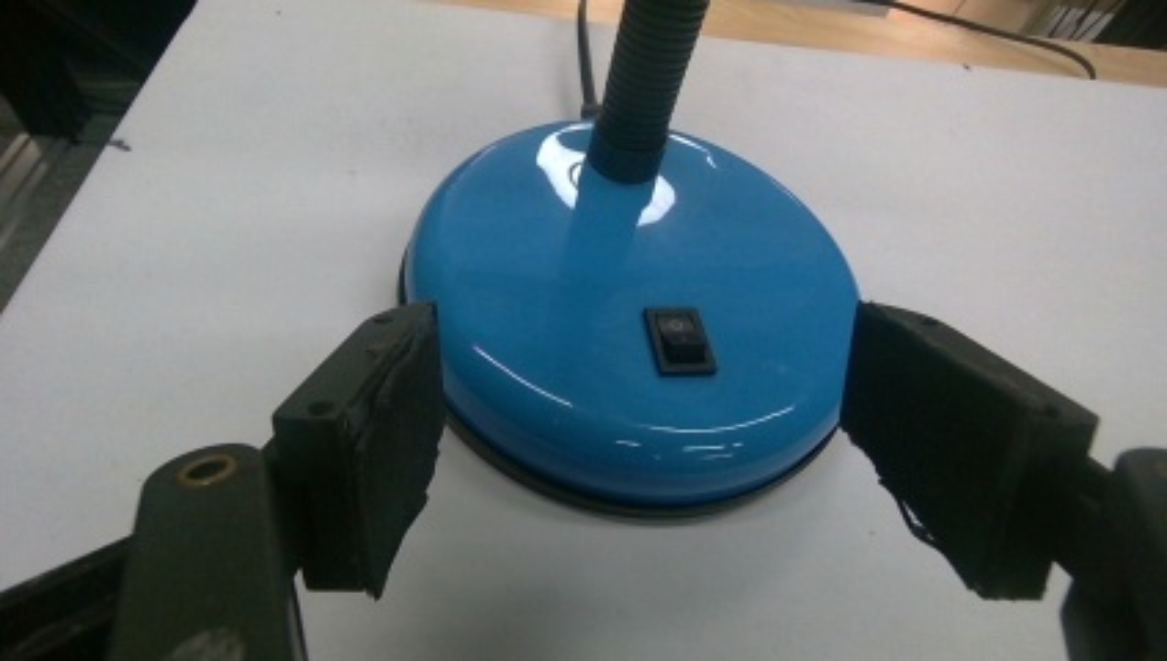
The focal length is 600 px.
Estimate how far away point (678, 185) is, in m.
0.19
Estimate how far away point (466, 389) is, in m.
0.15
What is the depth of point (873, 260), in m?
0.23
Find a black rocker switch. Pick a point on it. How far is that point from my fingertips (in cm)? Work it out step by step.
Where the fingertips would meet: at (637, 341), depth ~ 11.2 cm
Black rocker switch: at (683, 351), depth ~ 14.9 cm
Forward = object depth - fingertip depth = 14.9 - 11.2 = 3.7 cm
Right of the fingertips ~ 1.5 cm
Down from the fingertips ~ 0.3 cm
Straight-line distance = sqrt(forward**2 + right**2 + down**2) = sqrt(3.7**2 + 1.5**2 + 0.3**2) = 4.0 cm
